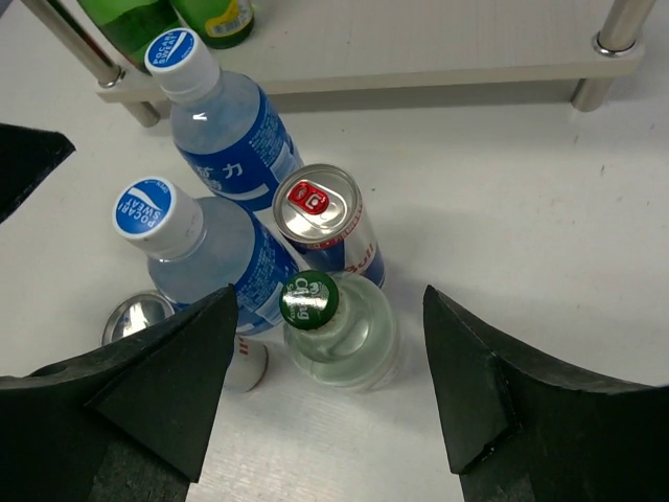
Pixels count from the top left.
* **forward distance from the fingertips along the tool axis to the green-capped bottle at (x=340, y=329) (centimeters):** 1.0
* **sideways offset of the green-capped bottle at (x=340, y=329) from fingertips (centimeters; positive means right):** +0.4
